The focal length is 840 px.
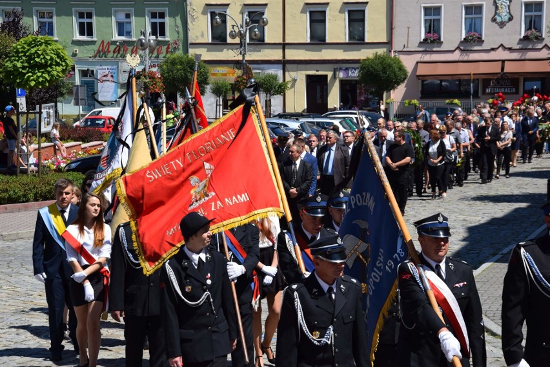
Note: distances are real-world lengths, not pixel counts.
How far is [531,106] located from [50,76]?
642 inches

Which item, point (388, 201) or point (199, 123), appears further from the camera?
point (199, 123)

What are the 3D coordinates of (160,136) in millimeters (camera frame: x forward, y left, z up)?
(12602, 1722, 713)

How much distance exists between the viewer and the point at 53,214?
884 centimetres

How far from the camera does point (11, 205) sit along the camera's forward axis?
19.2 meters

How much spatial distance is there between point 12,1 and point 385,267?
4778 cm

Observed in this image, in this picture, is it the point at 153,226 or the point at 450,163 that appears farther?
the point at 450,163

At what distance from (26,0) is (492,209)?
128 ft

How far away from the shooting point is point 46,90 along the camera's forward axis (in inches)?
1469

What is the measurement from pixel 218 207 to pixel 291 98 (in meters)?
43.3

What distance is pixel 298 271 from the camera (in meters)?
7.08

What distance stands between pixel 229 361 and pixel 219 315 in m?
2.40

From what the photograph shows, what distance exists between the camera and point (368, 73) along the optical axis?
153 ft

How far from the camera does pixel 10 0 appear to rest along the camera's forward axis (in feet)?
163

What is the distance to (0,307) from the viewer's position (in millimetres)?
10945

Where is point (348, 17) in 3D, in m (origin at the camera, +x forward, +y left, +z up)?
(49.94, -4.40, 9.90)

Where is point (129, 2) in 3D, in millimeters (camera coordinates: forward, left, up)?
(50219, 8720, 10808)

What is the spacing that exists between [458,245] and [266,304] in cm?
478

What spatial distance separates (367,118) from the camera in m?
36.1

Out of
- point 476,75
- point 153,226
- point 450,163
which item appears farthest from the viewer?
point 476,75

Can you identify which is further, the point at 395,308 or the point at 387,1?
the point at 387,1

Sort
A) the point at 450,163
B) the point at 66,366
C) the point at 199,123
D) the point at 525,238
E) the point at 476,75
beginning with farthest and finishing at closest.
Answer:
1. the point at 476,75
2. the point at 450,163
3. the point at 525,238
4. the point at 199,123
5. the point at 66,366

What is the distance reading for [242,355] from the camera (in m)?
7.47
